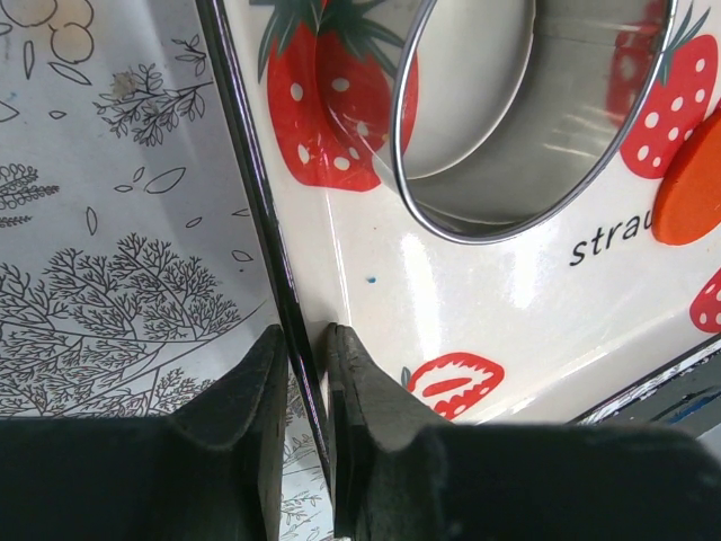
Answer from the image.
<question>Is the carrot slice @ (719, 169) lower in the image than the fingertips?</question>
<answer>no</answer>
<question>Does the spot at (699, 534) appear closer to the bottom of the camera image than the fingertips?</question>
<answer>yes</answer>
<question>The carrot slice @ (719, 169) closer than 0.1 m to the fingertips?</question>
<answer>no</answer>
